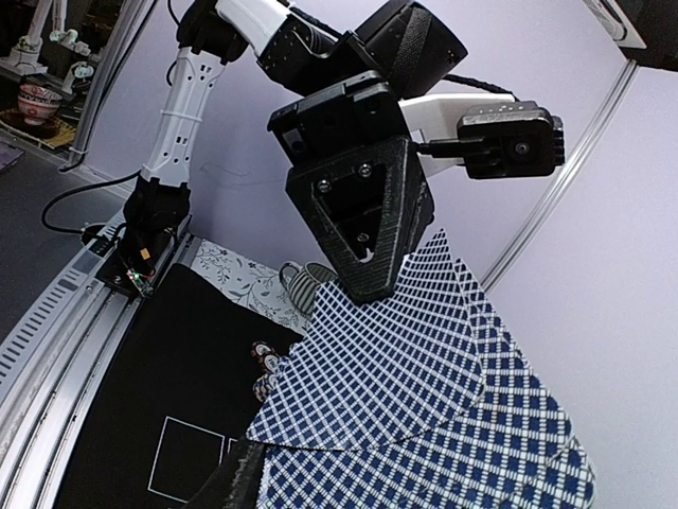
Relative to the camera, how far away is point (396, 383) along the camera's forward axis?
0.295ft

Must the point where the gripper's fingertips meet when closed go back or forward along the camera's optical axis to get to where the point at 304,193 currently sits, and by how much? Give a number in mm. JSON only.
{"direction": "forward", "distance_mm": 73}

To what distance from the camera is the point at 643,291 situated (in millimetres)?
524

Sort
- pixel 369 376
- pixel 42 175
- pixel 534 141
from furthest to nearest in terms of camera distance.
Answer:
pixel 42 175, pixel 534 141, pixel 369 376

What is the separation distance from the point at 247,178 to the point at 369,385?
2.253ft

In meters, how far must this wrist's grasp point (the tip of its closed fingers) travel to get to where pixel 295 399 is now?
0.018

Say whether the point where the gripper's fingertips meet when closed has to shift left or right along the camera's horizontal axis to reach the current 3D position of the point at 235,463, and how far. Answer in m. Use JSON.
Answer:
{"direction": "left", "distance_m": 0.025}

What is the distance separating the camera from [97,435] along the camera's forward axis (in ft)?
0.894

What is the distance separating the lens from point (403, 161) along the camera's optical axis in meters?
0.153

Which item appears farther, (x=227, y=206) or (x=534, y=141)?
(x=227, y=206)

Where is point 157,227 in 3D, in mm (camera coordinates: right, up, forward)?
(-271, 37, 487)

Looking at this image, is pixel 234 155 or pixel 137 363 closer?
pixel 137 363

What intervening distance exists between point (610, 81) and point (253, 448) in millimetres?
1078

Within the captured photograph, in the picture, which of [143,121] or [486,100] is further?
[143,121]

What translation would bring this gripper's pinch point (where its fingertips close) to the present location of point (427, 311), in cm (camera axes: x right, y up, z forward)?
(2.5, 3.4, 1.5)

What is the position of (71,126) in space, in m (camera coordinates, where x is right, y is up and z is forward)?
(-0.674, 0.315, 0.692)

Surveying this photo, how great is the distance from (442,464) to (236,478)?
0.044 m

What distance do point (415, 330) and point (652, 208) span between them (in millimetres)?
785

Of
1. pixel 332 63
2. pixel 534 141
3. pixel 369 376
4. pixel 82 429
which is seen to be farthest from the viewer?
pixel 82 429

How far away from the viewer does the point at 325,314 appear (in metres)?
0.133

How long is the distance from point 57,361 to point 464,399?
42.3 cm

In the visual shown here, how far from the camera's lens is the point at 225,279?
2.065ft

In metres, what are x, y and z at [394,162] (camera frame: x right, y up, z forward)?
(0.024, 0.039, 0.154)

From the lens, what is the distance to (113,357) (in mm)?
365

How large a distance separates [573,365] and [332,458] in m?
0.734

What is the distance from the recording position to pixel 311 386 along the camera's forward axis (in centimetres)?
10.0

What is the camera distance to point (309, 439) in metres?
0.082
